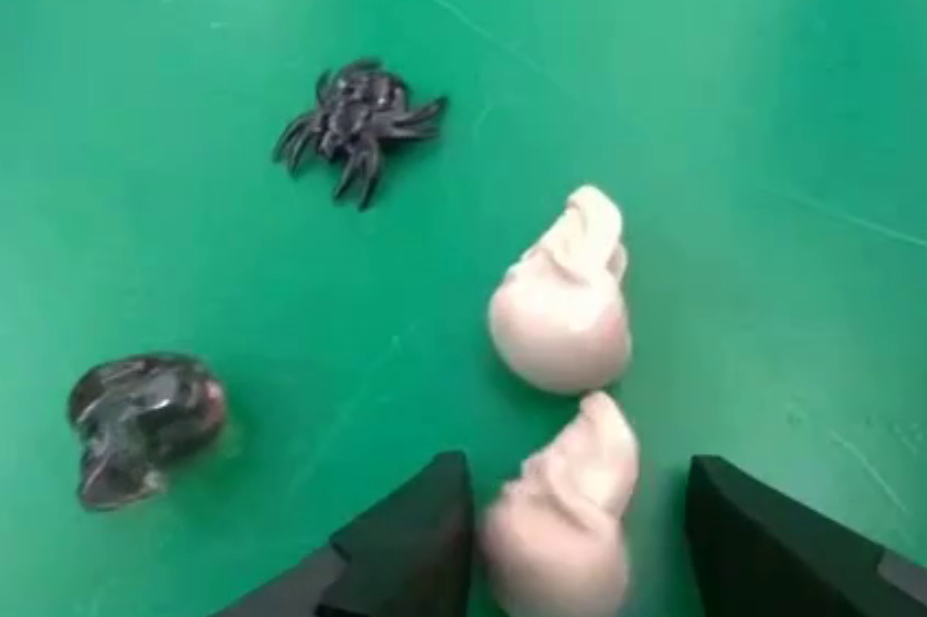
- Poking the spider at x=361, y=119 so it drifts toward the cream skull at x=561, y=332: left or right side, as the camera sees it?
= left
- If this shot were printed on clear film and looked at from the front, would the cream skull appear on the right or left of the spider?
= right
